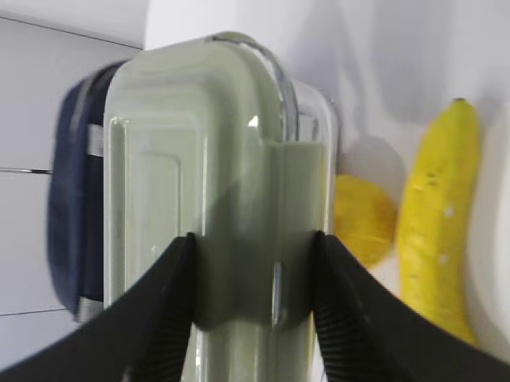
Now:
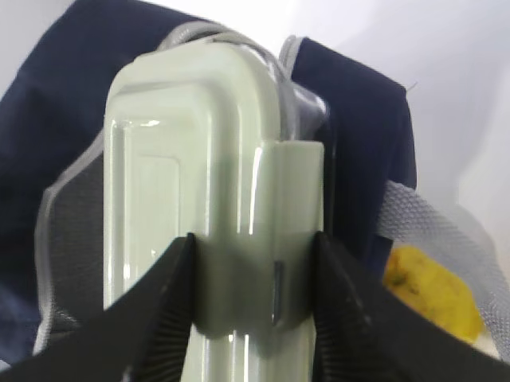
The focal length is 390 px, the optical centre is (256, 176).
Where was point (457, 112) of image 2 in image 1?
[363, 65]
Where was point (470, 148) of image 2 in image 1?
[374, 92]
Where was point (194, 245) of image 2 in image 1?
on the gripper
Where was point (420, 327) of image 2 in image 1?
on the gripper
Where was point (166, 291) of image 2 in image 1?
on the gripper
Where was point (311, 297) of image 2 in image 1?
on the gripper
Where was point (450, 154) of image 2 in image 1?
[363, 102]
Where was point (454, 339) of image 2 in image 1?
on the gripper
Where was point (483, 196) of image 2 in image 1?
[387, 130]
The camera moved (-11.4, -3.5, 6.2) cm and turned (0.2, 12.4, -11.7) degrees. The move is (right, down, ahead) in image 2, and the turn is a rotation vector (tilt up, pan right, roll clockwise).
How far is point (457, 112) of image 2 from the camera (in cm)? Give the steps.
In image 1: (363, 65)
Lens distortion: small
With the camera's turn undone = (363, 65) rotated by (-0.2, -12.4, 11.7) degrees = (296, 85)
Parallax in x = 296 - 457 = -161 px
Pixels from centre = 296 - 256 = 40 px
Depth = (focal length * move right - pixels from centre * move ahead) / parallax = (390 * (-11.4) - 40 * 6.2) / (-161) = (-4446 - 248) / (-161) = -4694 / (-161) = 29.2 cm
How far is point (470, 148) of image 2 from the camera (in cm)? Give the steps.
In image 1: (374, 92)
Lens distortion: small
With the camera's turn undone = (374, 92) rotated by (-0.2, -12.4, 11.7) degrees = (300, 113)
Parallax in x = 300 - 470 = -170 px
Pixels from centre = 300 - 256 = 44 px
Depth = (focal length * move right - pixels from centre * move ahead) / parallax = (390 * (-11.4) - 44 * 6.2) / (-170) = (-4446 - 272.8) / (-170) = -4718.8 / (-170) = 27.8 cm
